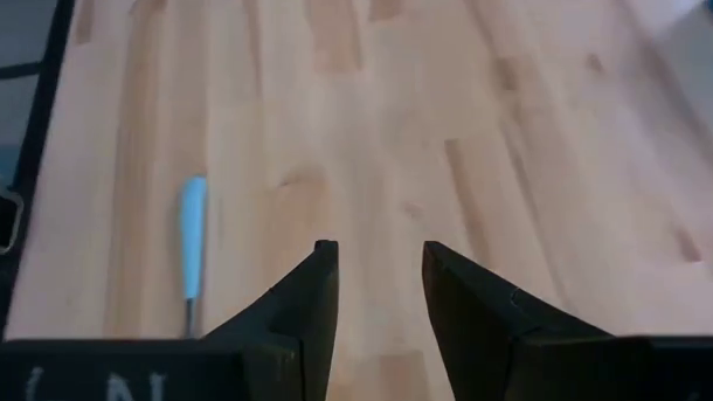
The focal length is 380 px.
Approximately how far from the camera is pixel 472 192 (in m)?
0.26

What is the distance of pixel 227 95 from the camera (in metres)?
0.31

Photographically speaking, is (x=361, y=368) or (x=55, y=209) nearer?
(x=361, y=368)

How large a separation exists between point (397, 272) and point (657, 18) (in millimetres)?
289

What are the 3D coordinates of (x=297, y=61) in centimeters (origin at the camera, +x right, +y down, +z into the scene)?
(-5.0, -11.7, 31.8)

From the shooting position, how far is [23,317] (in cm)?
25.7

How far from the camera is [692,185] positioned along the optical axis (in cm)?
24.6

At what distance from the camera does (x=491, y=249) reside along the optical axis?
0.798 ft

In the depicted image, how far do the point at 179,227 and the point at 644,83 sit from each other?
35.4cm

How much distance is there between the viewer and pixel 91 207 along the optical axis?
0.933 ft

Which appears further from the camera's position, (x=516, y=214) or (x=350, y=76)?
(x=350, y=76)

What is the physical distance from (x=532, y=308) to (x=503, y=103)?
9.70 inches

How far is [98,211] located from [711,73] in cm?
46.2

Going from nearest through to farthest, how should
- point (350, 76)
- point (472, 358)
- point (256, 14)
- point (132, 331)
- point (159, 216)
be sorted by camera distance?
1. point (472, 358)
2. point (132, 331)
3. point (159, 216)
4. point (350, 76)
5. point (256, 14)

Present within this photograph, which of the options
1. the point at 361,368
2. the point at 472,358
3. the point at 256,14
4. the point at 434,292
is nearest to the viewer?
the point at 472,358

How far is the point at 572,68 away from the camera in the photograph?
0.945 ft

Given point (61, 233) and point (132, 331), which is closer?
point (132, 331)

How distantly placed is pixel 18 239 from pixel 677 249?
0.45 meters

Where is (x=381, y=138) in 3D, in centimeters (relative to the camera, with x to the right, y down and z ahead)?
(1.9, -4.6, 28.2)

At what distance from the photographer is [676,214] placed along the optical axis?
0.786ft

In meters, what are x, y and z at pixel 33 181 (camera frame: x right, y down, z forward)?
(-0.257, -0.015, 0.296)

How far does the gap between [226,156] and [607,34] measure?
0.31 m

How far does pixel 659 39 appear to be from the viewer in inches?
11.41
